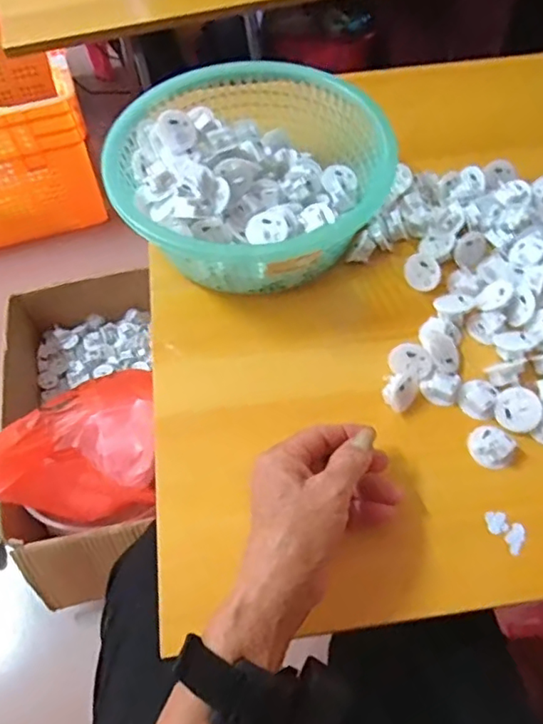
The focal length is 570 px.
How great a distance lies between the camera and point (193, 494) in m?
0.413

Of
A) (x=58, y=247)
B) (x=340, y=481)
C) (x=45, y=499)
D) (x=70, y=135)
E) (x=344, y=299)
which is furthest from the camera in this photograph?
(x=58, y=247)

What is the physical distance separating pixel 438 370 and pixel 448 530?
12.1 centimetres

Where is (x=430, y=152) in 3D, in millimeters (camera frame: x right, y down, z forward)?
(229, -304, 823)

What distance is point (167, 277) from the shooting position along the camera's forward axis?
0.508 m

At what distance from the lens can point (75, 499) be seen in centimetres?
72.0

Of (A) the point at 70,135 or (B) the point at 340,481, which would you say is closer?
(B) the point at 340,481

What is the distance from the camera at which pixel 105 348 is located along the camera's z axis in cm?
100.9

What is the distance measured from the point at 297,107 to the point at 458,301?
0.809 ft

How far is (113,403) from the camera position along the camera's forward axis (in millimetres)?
856

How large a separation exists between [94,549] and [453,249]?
57.1cm

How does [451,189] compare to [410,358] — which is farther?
[451,189]

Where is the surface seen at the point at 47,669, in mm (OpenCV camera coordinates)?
(-497, 682, 1262)

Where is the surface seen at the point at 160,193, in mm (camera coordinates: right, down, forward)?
(-90, -137, 463)

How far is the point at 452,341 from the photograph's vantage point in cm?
46.4

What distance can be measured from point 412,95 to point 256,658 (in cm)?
75.5

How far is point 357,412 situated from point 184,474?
5.52 inches

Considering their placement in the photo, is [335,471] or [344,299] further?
[344,299]

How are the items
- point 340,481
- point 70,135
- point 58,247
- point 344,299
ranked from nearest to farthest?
point 340,481 → point 344,299 → point 70,135 → point 58,247

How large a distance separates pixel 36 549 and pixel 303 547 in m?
0.548

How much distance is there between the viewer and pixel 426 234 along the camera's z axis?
0.523 meters

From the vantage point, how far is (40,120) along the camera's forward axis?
3.323ft

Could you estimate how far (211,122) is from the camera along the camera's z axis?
1.619ft
